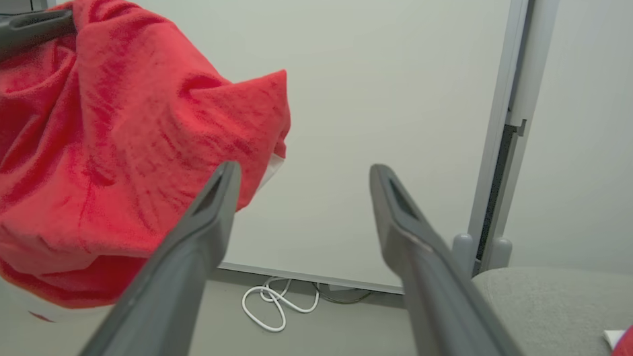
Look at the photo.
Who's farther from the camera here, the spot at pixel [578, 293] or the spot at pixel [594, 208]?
the spot at pixel [594, 208]
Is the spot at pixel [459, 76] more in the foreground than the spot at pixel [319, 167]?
yes
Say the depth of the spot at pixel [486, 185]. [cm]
69 centimetres
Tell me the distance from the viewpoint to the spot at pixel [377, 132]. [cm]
68 centimetres
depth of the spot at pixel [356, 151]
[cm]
71 centimetres
